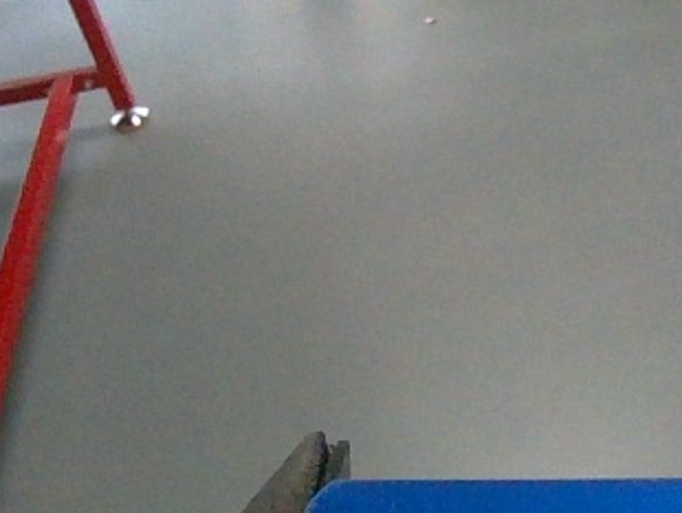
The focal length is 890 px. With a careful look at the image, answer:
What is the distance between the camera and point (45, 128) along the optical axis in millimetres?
1853

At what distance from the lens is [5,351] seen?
4.685 ft

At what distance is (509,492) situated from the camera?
7.0 centimetres

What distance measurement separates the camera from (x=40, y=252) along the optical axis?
1.786 meters

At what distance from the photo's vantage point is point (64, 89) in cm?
195.1
